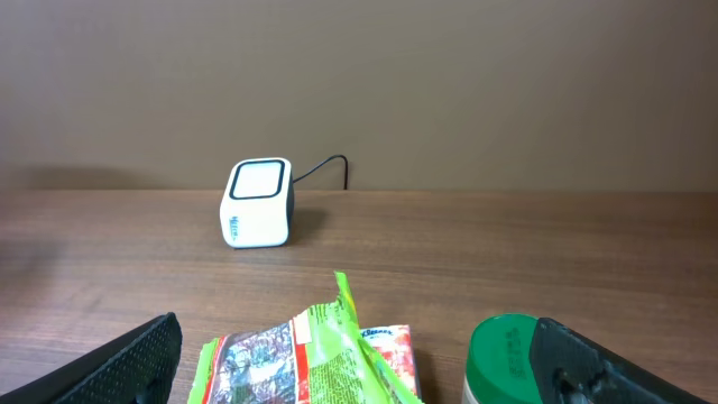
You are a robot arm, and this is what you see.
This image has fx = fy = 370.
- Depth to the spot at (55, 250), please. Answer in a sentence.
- From the look of it, the spot at (55, 250) is 52.2 centimetres from the camera.
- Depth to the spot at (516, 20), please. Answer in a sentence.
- From the look of it, the spot at (516, 20) is 49.0 centimetres from the camera.
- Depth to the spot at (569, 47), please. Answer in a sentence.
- From the look of it, the spot at (569, 47) is 49.5 centimetres from the camera.
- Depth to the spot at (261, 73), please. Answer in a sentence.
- From the look of it, the spot at (261, 73) is 57.8 centimetres from the camera.
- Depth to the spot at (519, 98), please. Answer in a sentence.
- From the look of it, the spot at (519, 98) is 53.6 centimetres from the camera.
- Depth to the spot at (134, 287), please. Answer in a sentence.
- From the look of it, the spot at (134, 287) is 42.9 centimetres from the camera.
